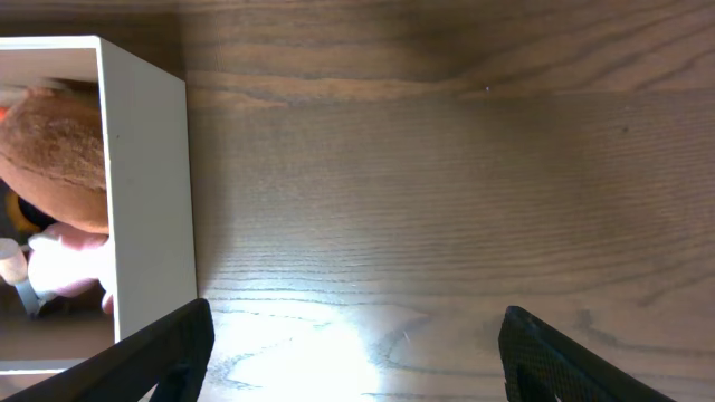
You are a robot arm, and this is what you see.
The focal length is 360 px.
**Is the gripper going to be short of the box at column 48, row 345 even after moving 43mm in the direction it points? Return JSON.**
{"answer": true}

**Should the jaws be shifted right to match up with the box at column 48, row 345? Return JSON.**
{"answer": false}

